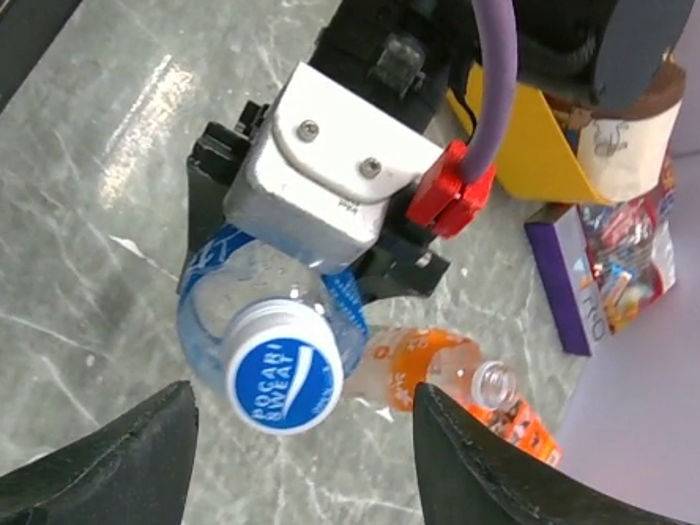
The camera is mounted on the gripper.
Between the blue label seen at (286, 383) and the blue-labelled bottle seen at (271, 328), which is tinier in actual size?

blue label

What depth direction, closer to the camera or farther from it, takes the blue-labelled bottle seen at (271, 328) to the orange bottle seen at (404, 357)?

farther

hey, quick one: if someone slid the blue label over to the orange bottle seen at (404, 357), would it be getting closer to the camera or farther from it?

farther

